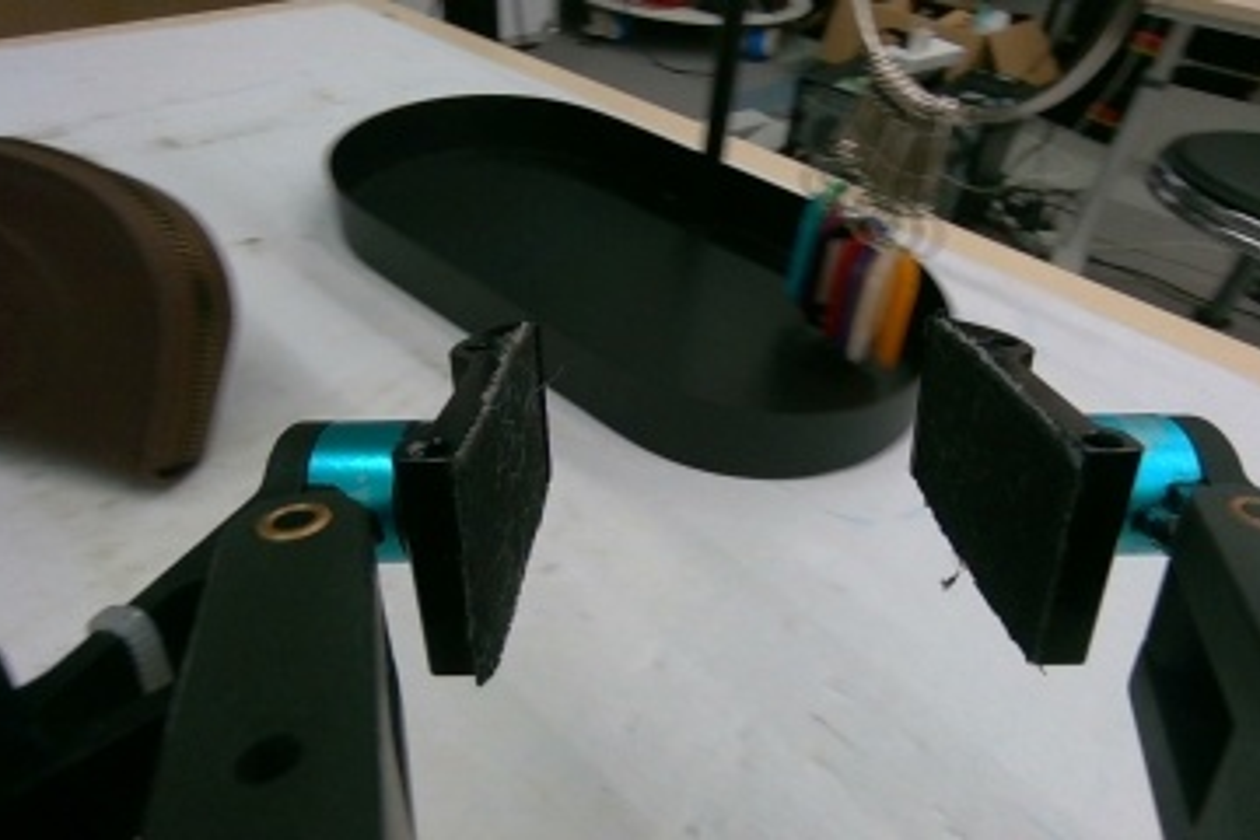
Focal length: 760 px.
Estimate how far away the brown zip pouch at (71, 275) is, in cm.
23.4
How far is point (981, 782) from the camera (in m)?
0.185
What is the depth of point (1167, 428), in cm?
8.4
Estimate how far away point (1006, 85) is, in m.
1.629
